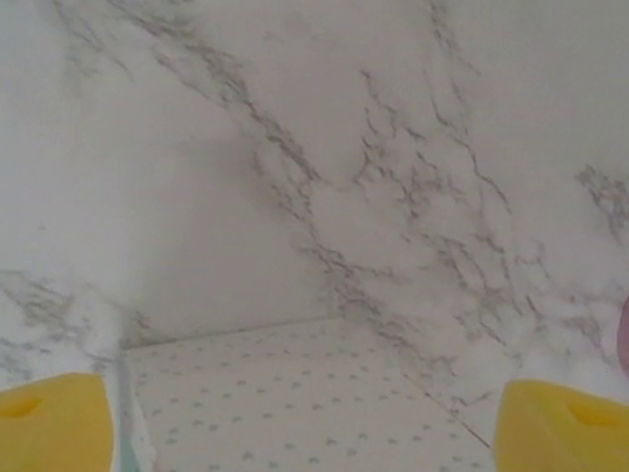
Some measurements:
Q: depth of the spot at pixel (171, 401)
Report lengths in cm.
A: 25.7 cm
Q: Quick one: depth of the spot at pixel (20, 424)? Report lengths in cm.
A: 7.6 cm
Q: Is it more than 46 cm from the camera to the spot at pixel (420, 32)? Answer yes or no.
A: No
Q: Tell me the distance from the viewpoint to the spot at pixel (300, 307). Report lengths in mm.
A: 334 mm
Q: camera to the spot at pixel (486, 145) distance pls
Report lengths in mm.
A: 355 mm
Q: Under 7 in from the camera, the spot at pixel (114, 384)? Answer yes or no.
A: No
